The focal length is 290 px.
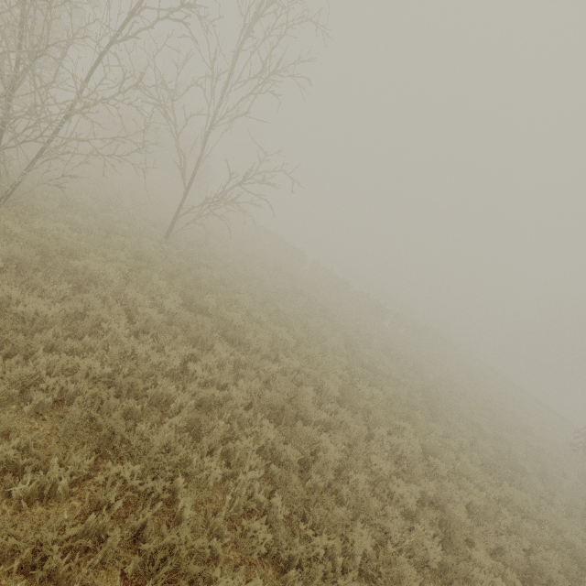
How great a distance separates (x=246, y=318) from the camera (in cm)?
1082

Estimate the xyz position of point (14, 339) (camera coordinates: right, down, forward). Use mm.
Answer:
(-4375, 726, 4598)

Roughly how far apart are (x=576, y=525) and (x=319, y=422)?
395 inches

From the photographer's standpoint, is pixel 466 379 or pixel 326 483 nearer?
pixel 326 483

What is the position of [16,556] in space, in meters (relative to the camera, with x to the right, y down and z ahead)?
(-2.61, 2.48, 2.77)

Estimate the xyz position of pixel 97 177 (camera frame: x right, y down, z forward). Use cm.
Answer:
(-1086, -644, 1628)

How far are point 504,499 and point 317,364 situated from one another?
6.77m

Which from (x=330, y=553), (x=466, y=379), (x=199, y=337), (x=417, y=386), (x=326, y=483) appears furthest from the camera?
(x=466, y=379)

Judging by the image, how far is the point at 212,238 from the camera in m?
17.8

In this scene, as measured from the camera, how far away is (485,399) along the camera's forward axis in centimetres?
1989

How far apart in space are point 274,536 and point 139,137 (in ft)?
91.8

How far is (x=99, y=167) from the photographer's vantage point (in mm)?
19812

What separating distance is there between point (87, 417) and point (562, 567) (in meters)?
11.1

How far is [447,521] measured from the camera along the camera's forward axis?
6.36 meters

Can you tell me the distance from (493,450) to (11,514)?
1385 cm

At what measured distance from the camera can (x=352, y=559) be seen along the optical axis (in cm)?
455

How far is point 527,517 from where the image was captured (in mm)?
8828

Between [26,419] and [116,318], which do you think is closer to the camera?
[26,419]

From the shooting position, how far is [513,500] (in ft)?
28.5

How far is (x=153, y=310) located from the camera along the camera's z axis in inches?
278

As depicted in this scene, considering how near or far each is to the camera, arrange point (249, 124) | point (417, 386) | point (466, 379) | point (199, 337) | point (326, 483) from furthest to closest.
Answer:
point (249, 124) > point (466, 379) > point (417, 386) > point (199, 337) > point (326, 483)

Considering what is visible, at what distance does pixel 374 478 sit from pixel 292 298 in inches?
406

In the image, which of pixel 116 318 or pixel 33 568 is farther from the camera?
pixel 116 318
